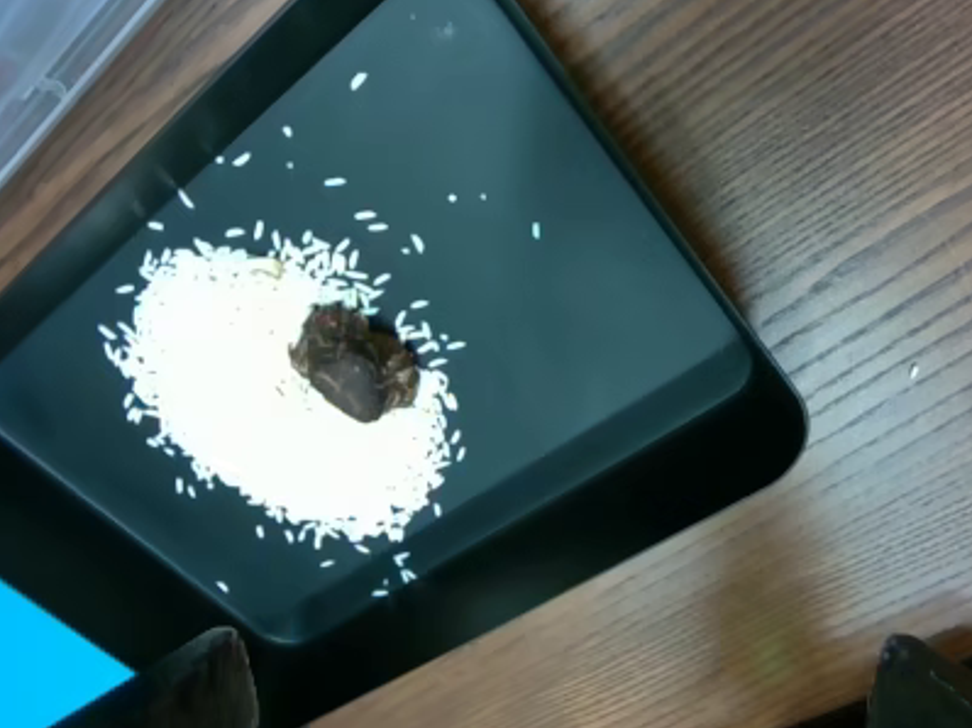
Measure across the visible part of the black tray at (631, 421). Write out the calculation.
True size ≈ 20.0 cm
Edges: (125, 170), (551, 597)
Apparent size = √((551 - 125)² + (597 - 170)²) = 603 px
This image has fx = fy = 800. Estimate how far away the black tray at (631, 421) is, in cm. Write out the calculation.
Distance = focal length · true size / apparent size = 800 · 20.0 / 603 = 26.5 cm
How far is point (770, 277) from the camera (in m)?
0.256
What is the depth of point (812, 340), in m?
0.268
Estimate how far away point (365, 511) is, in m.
0.313
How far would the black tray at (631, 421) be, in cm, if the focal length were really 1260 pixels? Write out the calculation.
Distance = focal length · true size / apparent size = 1260 · 20.0 / 603 = 41.8 cm
